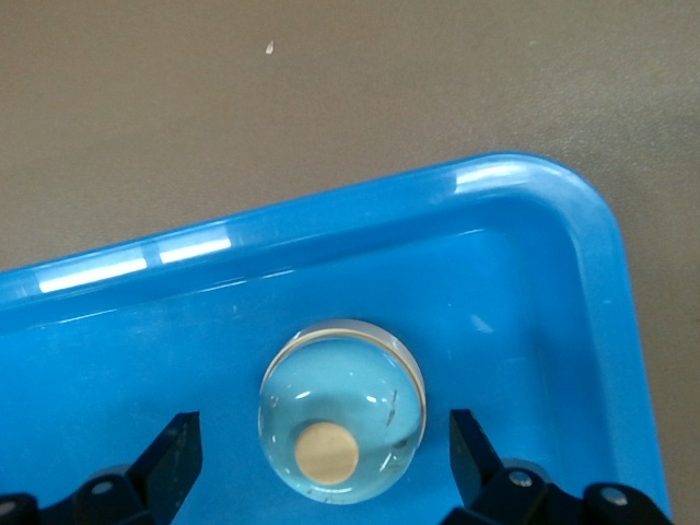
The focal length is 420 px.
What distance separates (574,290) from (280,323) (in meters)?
0.109

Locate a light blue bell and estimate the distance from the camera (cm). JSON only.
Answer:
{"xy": [341, 411], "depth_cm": 13.5}

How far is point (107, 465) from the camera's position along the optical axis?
0.190 meters

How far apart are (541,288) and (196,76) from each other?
0.515ft

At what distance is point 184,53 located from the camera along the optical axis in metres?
0.169

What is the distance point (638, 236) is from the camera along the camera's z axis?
0.156 meters

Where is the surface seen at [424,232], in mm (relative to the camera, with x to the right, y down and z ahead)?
(26, -11, 152)

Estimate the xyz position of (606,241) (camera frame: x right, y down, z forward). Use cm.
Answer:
(7.7, -0.7, 12.7)

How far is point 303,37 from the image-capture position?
16.3cm

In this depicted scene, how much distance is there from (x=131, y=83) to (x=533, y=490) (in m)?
0.199

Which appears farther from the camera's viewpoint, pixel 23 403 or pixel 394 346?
pixel 23 403

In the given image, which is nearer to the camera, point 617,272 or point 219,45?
point 617,272

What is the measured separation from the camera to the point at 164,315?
179 millimetres

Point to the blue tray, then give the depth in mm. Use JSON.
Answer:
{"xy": [525, 284], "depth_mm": 158}

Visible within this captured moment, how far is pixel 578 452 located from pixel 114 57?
0.780 feet

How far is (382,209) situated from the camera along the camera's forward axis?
0.442 ft

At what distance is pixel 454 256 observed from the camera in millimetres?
162

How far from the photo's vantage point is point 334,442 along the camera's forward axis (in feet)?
0.426

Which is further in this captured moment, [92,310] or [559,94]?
[92,310]
